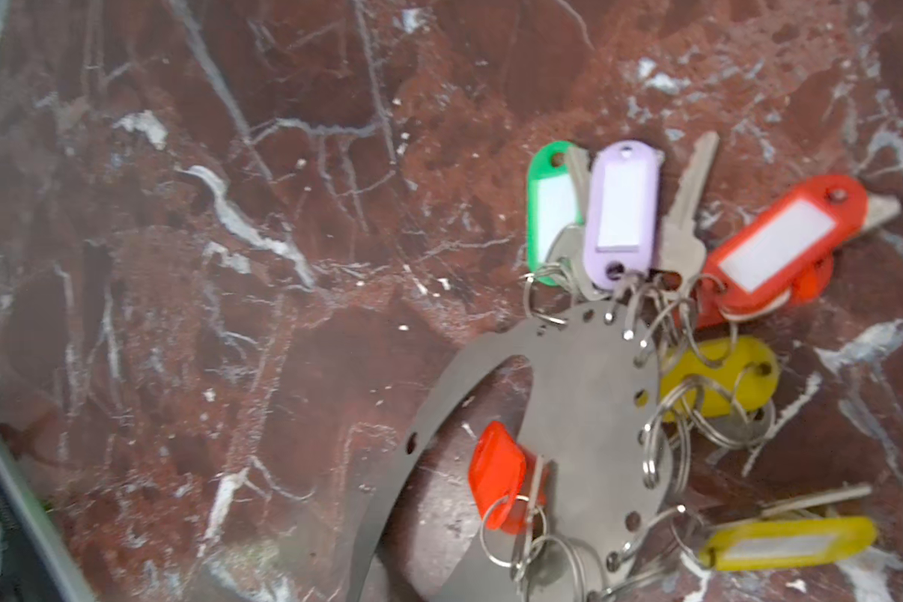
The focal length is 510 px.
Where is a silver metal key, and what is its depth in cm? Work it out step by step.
Position in the image: (679, 246)
Opposite edges: (677, 274), (700, 137)
Span in pixels = sqrt((700 - 677)**2 + (274 - 137)**2) = 139 px
Real span ~ 4.4 cm
Depth = focal length * real span / span in pixels = 510 * 4.4 / 139 = 16.1 cm
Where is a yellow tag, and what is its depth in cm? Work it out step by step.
Position in the image: (818, 546)
Opposite edges: (703, 547), (874, 540)
Span in pixels = sqrt((874 - 703)**2 + (547 - 540)**2) = 171 px
Real span ~ 4.4 cm
Depth = focal length * real span / span in pixels = 510 * 4.4 / 171 = 13.1 cm
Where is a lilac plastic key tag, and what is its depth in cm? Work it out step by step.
Position in the image: (619, 243)
Opposite edges: (587, 212), (655, 218)
Span in pixels = sqrt((655 - 587)**2 + (218 - 212)**2) = 68 px
Real span ~ 2.2 cm
Depth = focal length * real span / span in pixels = 510 * 2.2 / 68 = 16.5 cm
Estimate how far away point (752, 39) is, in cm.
16.1
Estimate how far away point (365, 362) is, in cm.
22.1
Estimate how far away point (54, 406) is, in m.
0.327
